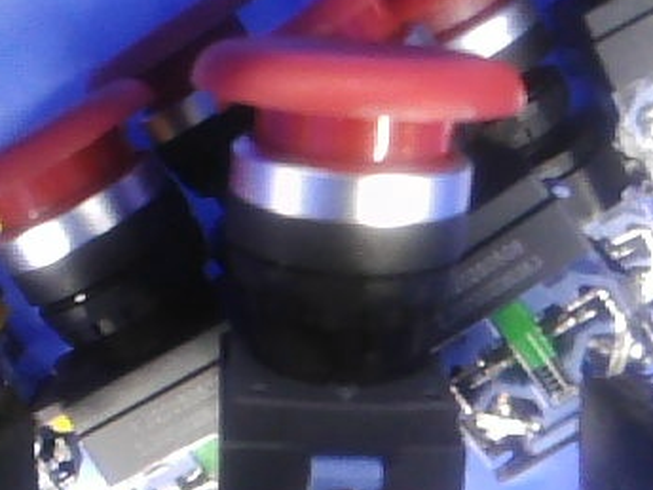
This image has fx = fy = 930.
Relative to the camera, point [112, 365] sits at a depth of 14.3 cm.
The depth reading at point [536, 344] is 14.4 cm.
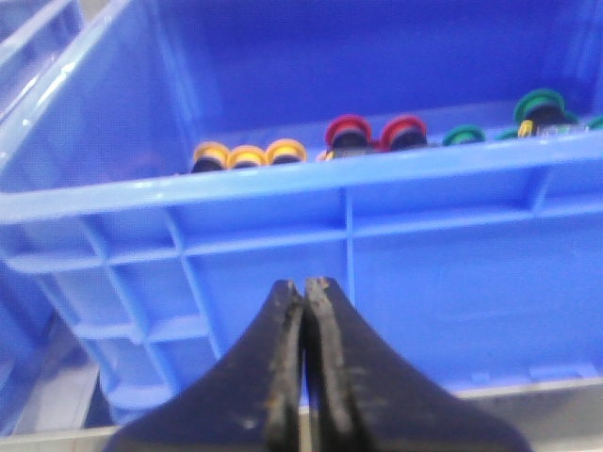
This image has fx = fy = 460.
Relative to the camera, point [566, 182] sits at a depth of 16.5 cm.
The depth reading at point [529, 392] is 23.5 cm.
